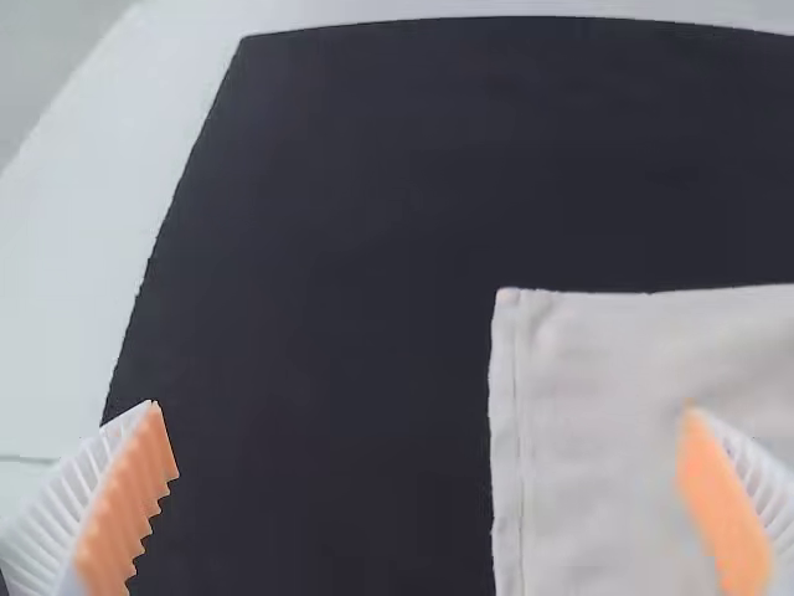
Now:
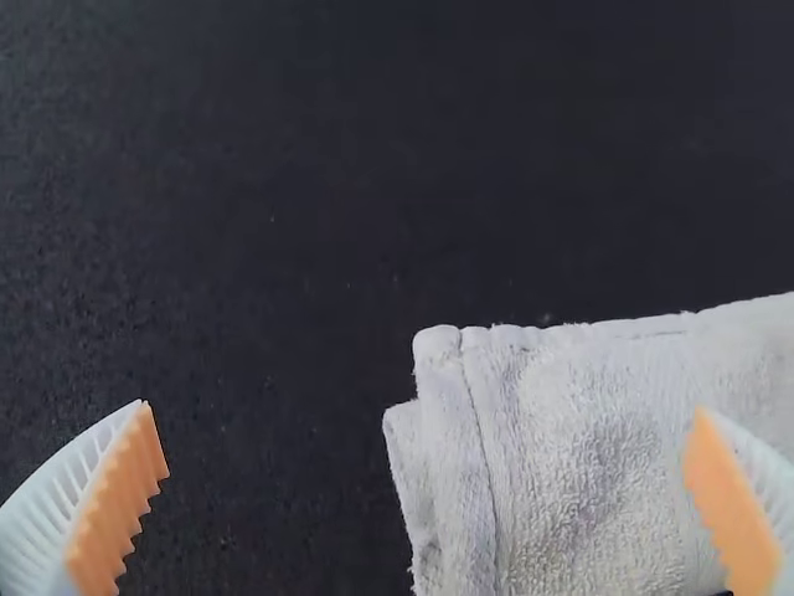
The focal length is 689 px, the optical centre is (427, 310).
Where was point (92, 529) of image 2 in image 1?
on the gripper
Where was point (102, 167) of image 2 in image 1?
[312, 422]
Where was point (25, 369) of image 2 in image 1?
[259, 567]
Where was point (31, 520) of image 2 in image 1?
on the gripper
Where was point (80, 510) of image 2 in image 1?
on the gripper
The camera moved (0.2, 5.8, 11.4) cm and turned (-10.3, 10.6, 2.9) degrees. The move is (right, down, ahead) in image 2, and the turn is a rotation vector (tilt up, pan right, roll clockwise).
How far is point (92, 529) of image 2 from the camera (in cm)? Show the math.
Same point in image 1: it moves with the camera, so can't triangulate
Depth by eye ≈ 8.9 cm
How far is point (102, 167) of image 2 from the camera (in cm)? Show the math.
Same point in image 1: (312, 422)
Lens distortion: too large to triangulate
Depth by eye ≈ 23.9 cm
